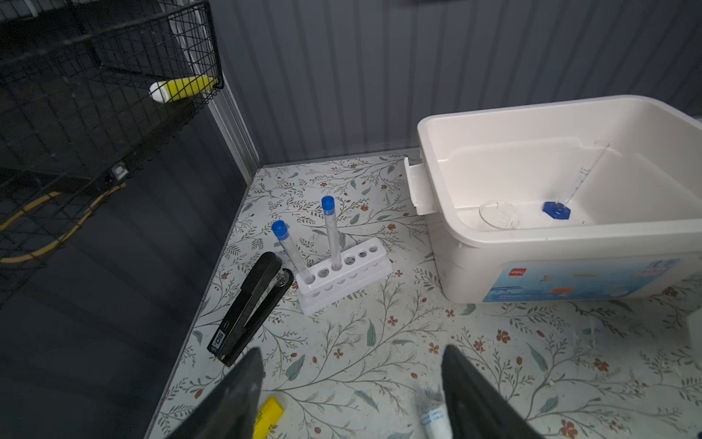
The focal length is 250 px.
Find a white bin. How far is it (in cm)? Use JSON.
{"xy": [625, 247], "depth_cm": 23.5}
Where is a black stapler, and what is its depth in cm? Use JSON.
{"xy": [237, 328], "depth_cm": 34.4}
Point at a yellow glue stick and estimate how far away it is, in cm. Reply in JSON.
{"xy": [176, 89], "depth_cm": 22.9}
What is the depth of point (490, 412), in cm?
6.4
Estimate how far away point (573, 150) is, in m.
0.40
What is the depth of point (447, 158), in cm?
41.7
